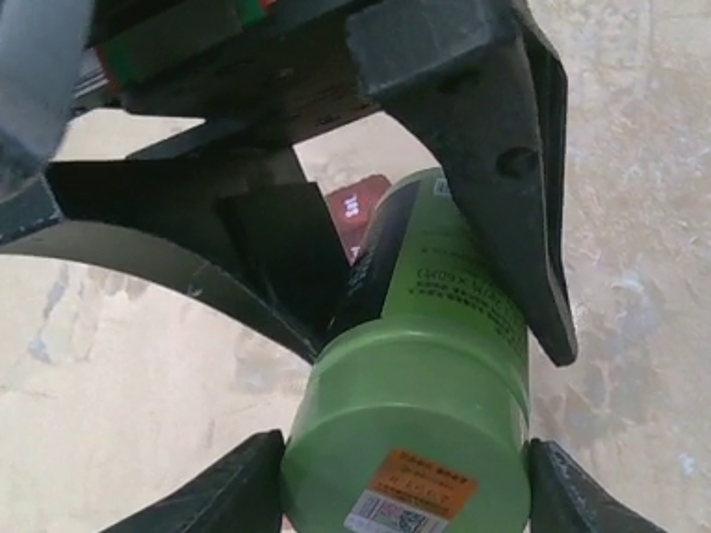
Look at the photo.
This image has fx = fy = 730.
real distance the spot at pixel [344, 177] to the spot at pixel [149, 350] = 15 centimeters
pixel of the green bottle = [431, 305]
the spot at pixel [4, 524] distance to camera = 44 centimeters
